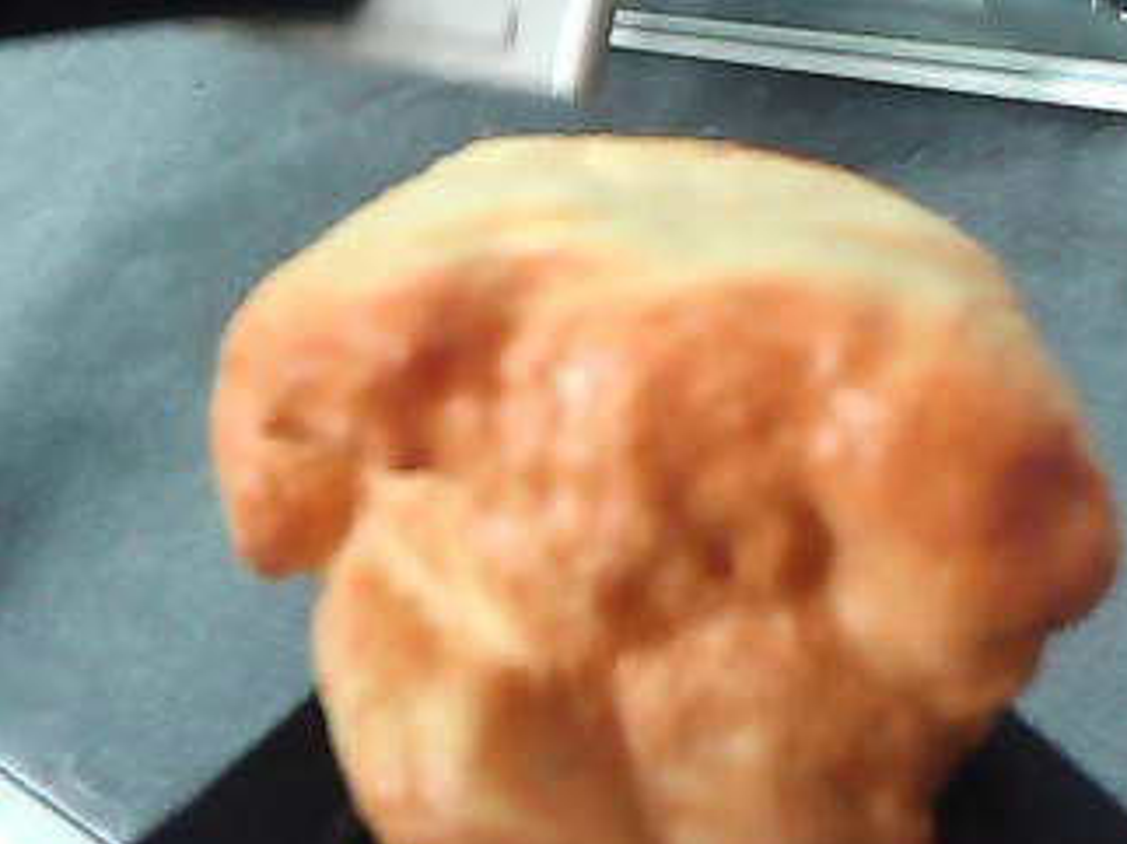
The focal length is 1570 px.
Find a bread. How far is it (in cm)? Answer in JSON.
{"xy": [670, 450], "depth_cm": 7.5}
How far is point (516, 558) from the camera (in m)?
0.076
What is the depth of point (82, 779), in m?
0.487
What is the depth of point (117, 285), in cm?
60.9
